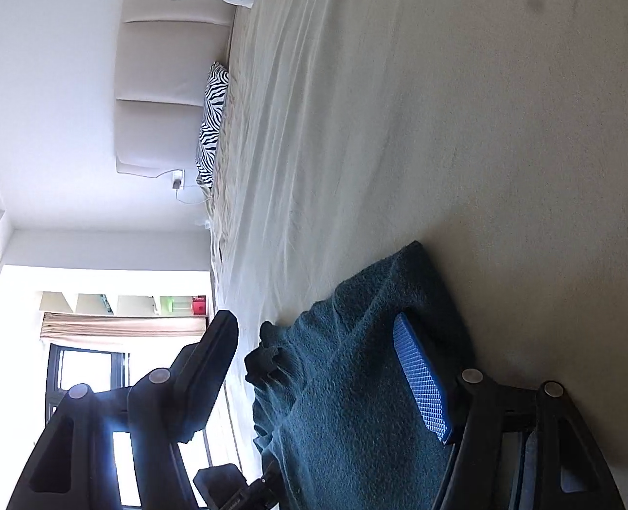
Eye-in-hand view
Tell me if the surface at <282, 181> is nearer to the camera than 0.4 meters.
Yes

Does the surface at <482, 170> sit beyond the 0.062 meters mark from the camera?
Yes

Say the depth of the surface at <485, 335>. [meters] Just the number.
0.086

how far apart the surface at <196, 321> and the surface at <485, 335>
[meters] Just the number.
3.066

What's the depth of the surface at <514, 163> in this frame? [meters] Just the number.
0.074

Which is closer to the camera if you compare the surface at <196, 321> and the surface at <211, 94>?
surface at <211, 94>

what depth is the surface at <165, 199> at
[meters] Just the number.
2.073

